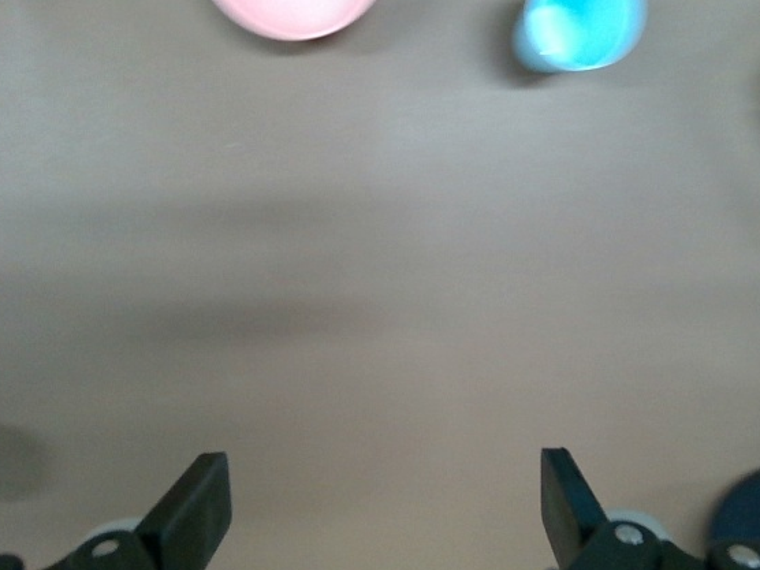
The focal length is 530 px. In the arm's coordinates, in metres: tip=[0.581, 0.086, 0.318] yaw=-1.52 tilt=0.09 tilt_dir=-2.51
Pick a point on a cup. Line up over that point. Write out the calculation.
Cup: at (581, 18)
Where the gripper would land: (389, 261)
Gap right in the image ≈ 0.164 m
Gap up in the image ≈ 0.204 m
Image right, in the arm's axes = (cos(yaw), sin(yaw)) = (cos(-1.52), sin(-1.52)) = (0.051, -0.999)
Image up, in the arm's axes = (-sin(yaw), cos(yaw)) = (0.999, 0.051)
Move = gap right * image right + gap up * image up = 0.164 * (0.051, -0.999) + 0.204 * (0.999, 0.051) = (0.212, -0.153) m
Target = tip + move = (0.581, 0.086) + (0.212, -0.153) = (0.793, -0.067) m
Length of the move = sqrt(0.212^2 + (-0.153)^2) = 0.261 m
Already lined up (within 0.02 m)? 0.261 >= 0.02, so no
